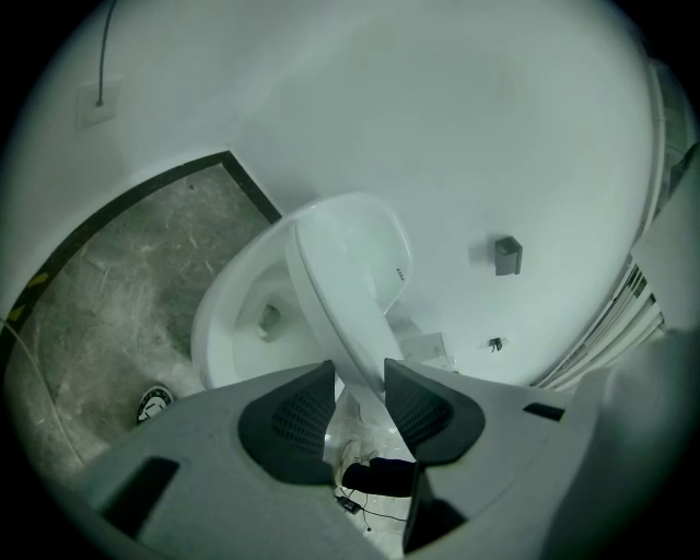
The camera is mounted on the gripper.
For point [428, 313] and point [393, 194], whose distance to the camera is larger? Point [428, 313].
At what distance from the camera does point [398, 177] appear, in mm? ~583 millimetres.
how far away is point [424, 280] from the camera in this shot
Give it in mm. ~918 millimetres.
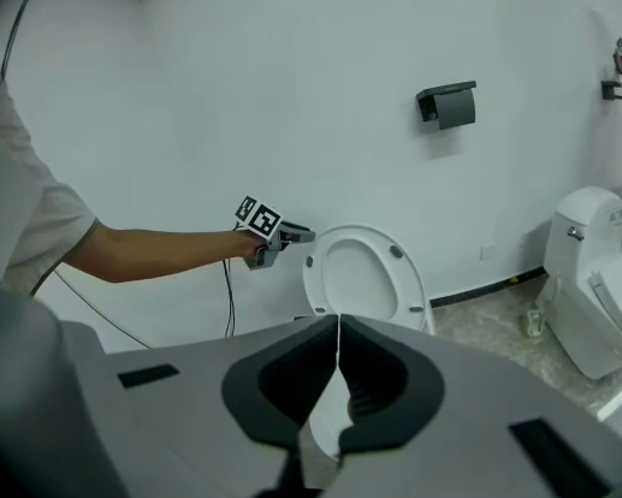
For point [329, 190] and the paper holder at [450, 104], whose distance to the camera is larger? Point [329, 190].
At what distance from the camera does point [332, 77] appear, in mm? ~457 millimetres.
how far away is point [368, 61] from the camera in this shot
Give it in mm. ~393 millimetres.
